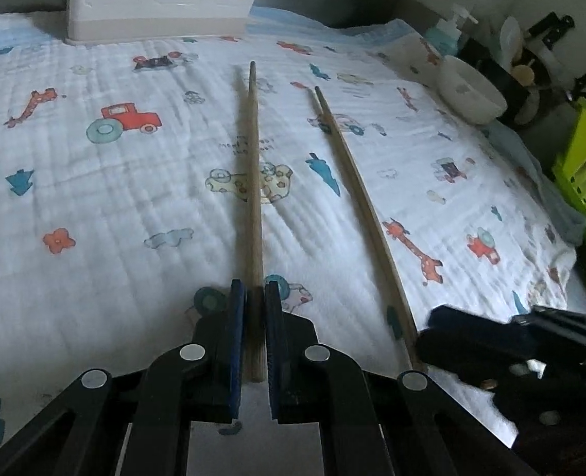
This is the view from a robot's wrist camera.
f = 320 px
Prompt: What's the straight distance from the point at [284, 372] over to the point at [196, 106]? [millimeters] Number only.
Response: 172

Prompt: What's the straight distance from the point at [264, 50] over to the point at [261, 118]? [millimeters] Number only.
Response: 135

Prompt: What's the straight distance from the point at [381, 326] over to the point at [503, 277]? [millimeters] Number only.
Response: 144

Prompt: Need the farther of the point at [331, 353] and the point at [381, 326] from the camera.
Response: point at [381, 326]

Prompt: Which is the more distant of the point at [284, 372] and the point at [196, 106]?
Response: point at [196, 106]

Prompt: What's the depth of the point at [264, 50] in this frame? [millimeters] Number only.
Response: 281

